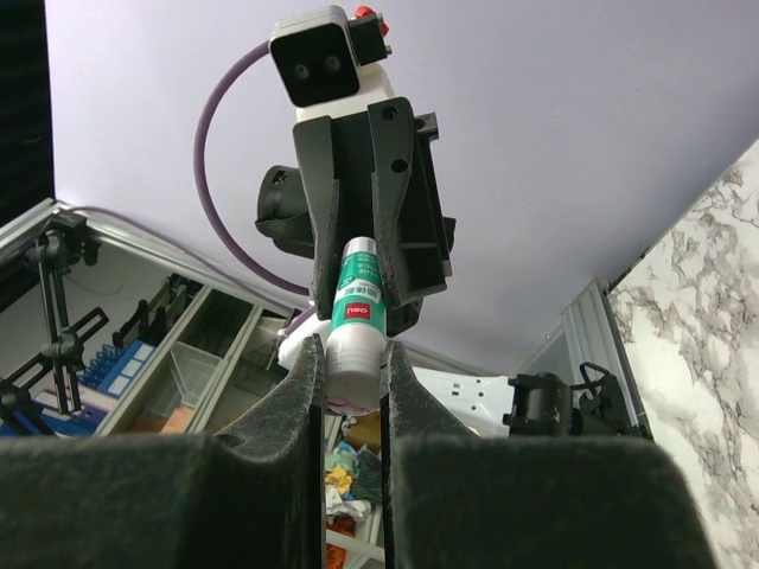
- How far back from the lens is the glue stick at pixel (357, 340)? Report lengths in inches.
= 5.5
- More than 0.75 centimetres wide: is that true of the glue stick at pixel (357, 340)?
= yes
